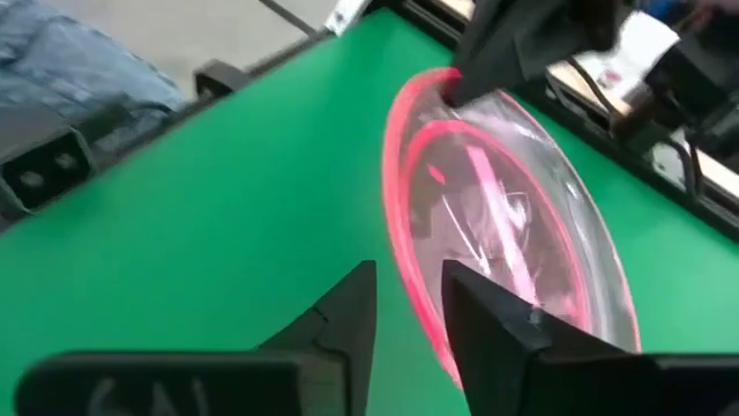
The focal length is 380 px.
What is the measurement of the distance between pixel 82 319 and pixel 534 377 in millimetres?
221

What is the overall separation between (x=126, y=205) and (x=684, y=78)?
500 millimetres

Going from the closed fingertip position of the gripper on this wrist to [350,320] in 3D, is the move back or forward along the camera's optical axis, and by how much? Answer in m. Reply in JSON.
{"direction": "back", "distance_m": 0.040}

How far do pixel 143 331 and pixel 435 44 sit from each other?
431 millimetres

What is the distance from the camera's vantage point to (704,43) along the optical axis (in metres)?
0.352

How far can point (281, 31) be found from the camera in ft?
4.831

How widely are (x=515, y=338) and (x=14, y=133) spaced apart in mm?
245

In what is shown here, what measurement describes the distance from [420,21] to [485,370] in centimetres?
48.0

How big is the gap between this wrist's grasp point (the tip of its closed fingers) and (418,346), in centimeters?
15.2

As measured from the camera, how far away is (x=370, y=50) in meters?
0.413

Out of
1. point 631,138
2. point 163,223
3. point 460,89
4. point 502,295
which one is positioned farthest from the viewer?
point 631,138

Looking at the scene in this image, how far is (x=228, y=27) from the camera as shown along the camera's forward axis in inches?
54.66

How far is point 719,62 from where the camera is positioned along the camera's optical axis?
35.2cm

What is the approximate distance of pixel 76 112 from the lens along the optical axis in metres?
0.216

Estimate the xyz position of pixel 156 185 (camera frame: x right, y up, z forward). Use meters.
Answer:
(-0.140, 0.016, 0.243)

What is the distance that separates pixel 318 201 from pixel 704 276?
40.3cm

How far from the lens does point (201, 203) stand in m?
0.247

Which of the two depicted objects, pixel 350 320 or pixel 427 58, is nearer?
pixel 350 320

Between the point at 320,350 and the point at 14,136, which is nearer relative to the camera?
the point at 320,350

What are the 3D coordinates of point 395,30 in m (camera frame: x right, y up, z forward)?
(0.028, 0.218, 0.456)

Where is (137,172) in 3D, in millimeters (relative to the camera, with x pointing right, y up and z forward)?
(-153, 24, 243)

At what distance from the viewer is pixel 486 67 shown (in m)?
0.165

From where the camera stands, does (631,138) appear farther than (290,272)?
Yes

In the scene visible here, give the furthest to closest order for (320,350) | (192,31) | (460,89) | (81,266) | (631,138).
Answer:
(192,31)
(631,138)
(81,266)
(460,89)
(320,350)

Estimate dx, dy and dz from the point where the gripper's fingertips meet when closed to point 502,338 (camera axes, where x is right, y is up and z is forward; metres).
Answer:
(0.013, -0.004, -0.042)

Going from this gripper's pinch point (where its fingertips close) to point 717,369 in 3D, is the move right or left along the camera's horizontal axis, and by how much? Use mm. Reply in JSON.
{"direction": "right", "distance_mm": 22}

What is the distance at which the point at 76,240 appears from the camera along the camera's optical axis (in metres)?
0.209
